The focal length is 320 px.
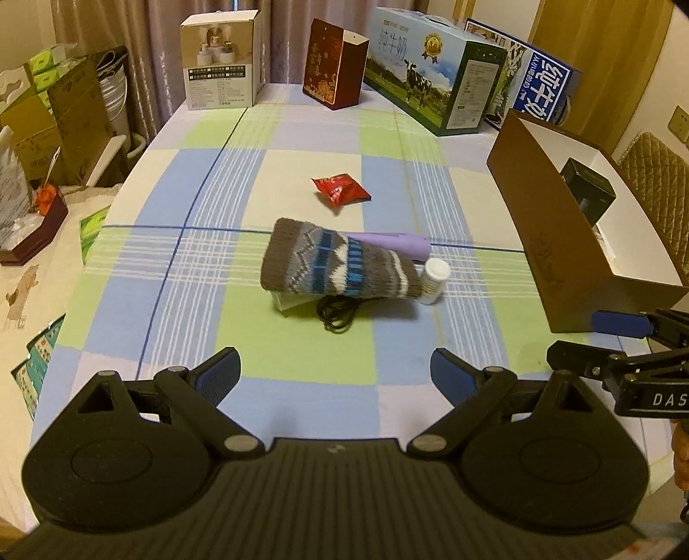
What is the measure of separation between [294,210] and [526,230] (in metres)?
0.313

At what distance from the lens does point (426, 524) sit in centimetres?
3.9

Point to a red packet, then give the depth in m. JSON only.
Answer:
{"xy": [342, 190], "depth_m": 0.380}

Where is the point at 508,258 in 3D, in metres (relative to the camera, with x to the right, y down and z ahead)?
(0.224, -0.021, 0.380)

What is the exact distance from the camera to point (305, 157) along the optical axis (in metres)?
0.451

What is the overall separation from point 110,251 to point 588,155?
2.619ft

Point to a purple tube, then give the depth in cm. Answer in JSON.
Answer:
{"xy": [394, 246], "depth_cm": 33.8}

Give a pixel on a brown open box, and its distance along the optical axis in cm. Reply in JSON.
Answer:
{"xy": [556, 241], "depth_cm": 32.0}

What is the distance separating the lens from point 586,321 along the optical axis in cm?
29.4

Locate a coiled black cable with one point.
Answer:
(338, 317)

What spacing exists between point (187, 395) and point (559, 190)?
410 millimetres

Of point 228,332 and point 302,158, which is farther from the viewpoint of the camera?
point 302,158

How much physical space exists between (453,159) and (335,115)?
0.225 metres

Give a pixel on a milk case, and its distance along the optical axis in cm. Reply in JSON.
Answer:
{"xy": [435, 73], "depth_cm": 47.0}

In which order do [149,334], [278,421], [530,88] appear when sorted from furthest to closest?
[530,88] > [149,334] > [278,421]

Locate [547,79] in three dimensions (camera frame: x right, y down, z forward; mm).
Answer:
(410, -381, 439)

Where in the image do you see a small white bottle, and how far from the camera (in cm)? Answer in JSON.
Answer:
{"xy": [434, 280], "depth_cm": 29.3}

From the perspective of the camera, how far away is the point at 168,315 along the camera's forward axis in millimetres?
282

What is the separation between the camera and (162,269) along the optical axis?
0.313 m

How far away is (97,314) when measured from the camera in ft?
0.880

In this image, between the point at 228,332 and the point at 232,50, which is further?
the point at 232,50

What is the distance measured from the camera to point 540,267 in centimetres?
35.2

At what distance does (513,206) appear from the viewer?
42.4 cm
